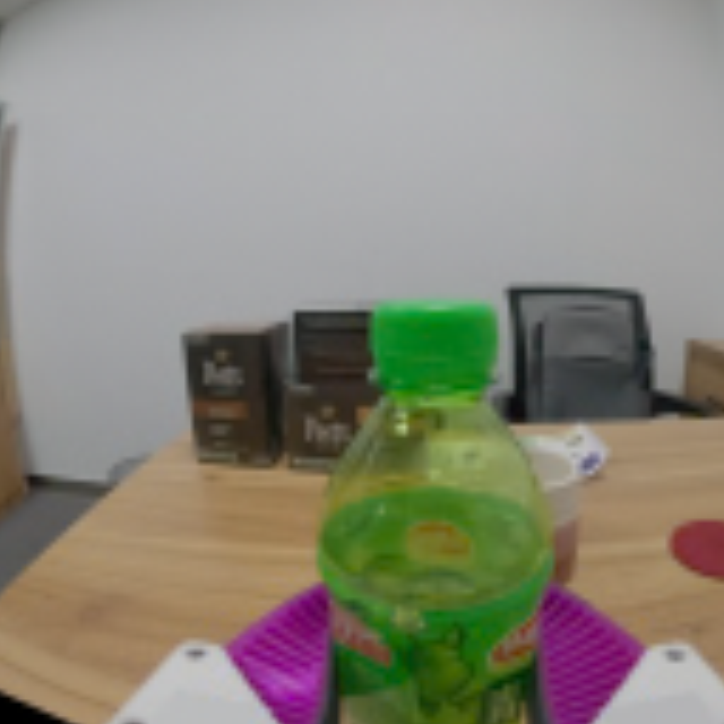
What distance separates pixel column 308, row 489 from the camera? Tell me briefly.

The depth is 0.47 m.

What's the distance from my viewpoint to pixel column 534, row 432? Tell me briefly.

0.59 m.

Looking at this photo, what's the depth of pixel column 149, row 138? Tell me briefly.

1.68 m or so.

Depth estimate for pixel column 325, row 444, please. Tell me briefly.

Approximately 0.50 m.

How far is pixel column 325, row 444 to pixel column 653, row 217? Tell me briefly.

I'd say 1.66 m.

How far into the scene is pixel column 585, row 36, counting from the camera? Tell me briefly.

Looks like 1.44 m.

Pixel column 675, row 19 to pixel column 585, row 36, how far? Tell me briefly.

Looks like 0.49 m.

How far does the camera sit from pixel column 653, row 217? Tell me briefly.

1.56 m.

